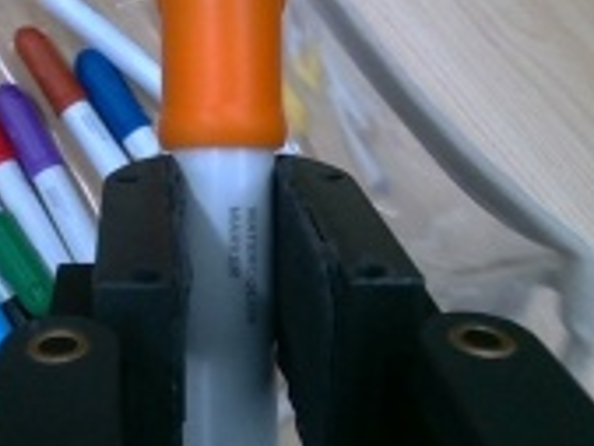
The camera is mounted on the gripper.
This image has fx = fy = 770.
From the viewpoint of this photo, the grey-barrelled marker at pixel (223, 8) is 10.3 cm away.
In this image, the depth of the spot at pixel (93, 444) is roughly 5.9 cm.
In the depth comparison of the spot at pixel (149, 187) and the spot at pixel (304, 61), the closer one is the spot at pixel (149, 187).
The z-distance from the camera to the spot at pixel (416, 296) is 8.0 cm.
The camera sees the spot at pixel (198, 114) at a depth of 10.2 cm.
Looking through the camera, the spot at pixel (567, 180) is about 37.9 cm away.
